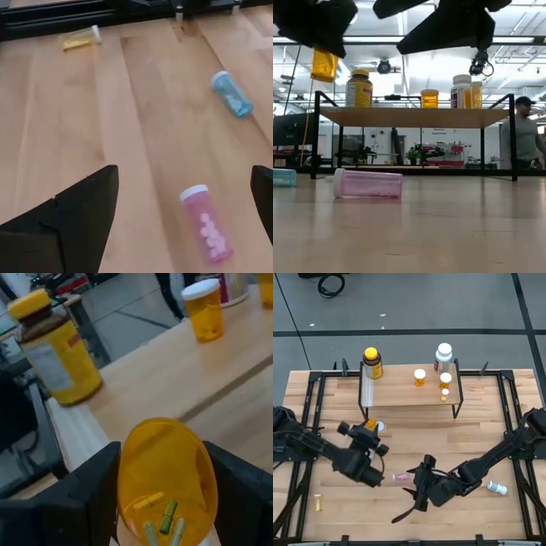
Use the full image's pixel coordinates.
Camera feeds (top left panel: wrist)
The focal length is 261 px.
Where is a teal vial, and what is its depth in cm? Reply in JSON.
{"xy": [231, 94], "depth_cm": 32.6}
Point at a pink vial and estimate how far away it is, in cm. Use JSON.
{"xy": [205, 224], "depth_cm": 23.2}
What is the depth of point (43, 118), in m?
0.32
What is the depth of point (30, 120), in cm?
32.2
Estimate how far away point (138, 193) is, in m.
0.26
